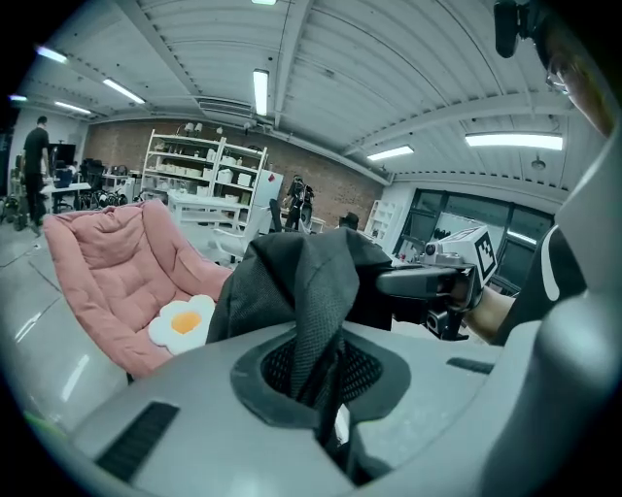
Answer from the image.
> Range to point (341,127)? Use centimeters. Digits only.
270.0
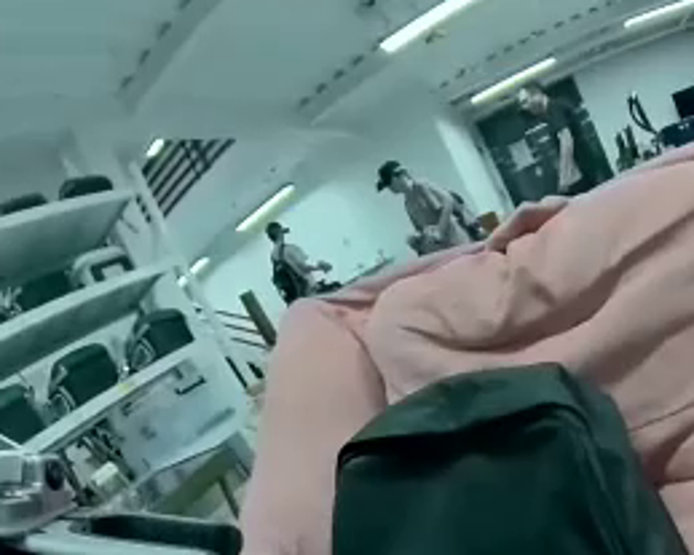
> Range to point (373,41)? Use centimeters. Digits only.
395.3
